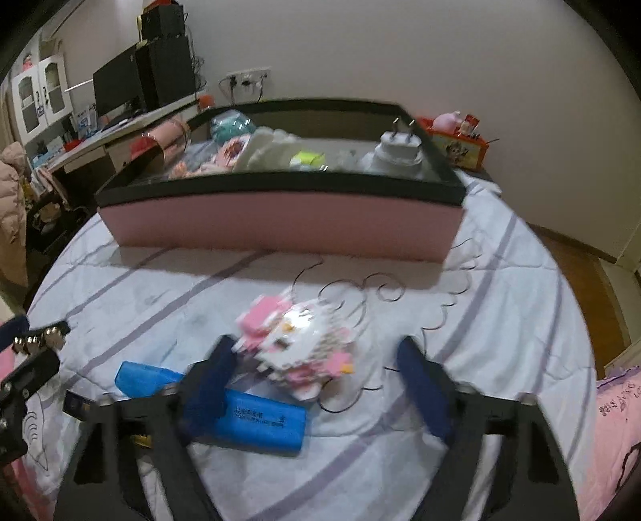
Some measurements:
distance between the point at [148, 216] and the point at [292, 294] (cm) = 12
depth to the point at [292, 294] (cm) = 14
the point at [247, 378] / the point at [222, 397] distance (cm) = 2
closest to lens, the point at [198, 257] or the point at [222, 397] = point at [222, 397]
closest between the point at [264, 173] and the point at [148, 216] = point at [264, 173]
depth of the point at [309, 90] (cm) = 95
